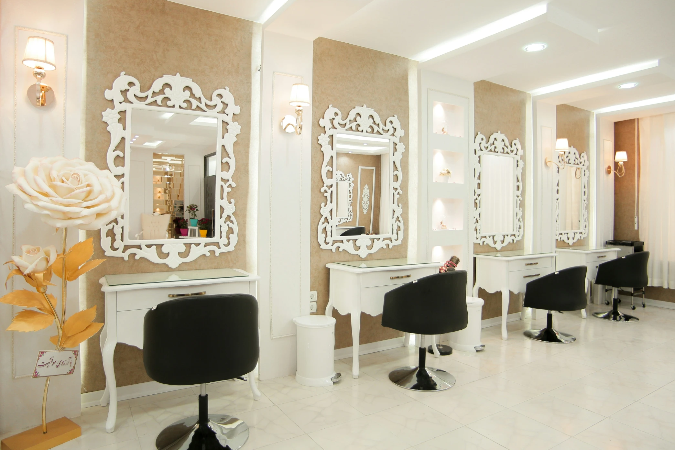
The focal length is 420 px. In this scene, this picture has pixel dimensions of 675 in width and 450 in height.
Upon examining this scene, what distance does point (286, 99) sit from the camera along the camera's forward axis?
3222mm

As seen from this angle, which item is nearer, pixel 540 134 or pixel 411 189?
pixel 411 189

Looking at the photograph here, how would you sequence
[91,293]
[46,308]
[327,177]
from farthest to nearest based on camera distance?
[327,177] > [91,293] > [46,308]

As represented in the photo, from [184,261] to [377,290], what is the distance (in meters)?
1.41

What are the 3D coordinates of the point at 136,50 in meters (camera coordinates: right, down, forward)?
(-1.32, -1.14, 2.76)

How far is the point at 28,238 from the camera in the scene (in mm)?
2334

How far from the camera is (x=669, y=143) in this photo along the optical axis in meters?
5.60

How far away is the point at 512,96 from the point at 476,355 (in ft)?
9.66

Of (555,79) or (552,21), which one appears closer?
(552,21)

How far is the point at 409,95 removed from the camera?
158 inches

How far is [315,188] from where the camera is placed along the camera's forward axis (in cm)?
347

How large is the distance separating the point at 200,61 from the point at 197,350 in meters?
2.03

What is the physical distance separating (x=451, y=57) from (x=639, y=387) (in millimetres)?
2898

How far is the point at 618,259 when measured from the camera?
4895 millimetres

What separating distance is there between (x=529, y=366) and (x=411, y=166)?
6.45 feet

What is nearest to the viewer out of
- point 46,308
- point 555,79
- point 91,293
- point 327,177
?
point 46,308

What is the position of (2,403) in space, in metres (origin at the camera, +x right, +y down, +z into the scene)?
(-1.82, 0.97, 2.28)

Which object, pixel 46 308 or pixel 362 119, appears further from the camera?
pixel 362 119

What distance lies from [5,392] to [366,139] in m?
3.00

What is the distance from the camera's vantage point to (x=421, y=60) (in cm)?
402

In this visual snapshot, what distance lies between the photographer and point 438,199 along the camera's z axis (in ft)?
13.8

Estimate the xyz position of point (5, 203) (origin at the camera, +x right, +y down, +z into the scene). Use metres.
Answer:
(-1.80, -0.11, 2.28)

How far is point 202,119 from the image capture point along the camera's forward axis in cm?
299
